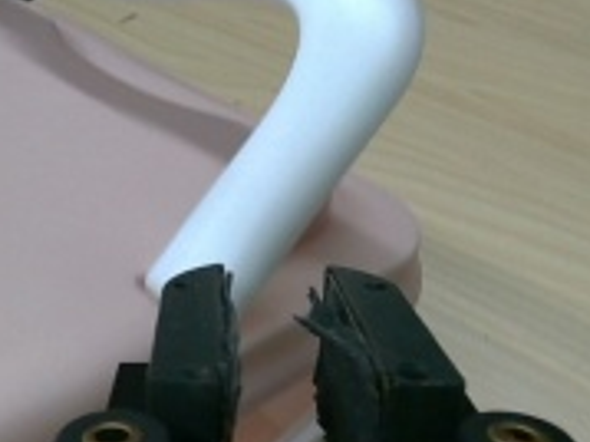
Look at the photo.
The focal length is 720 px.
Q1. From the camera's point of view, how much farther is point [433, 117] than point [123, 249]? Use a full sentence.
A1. The depth gap between point [123, 249] and the farther point [433, 117] is 27 centimetres.

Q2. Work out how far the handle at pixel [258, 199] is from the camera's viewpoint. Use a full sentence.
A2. Relative to the camera, the handle at pixel [258, 199] sits at a depth of 13 centimetres.

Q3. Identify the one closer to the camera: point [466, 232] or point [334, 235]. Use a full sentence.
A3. Comparing how far point [466, 232] and point [334, 235] are from the camera, the nearer is point [334, 235].

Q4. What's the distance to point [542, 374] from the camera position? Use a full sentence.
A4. Point [542, 374] sits 31 centimetres from the camera.

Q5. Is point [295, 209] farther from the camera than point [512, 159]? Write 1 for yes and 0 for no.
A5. 0

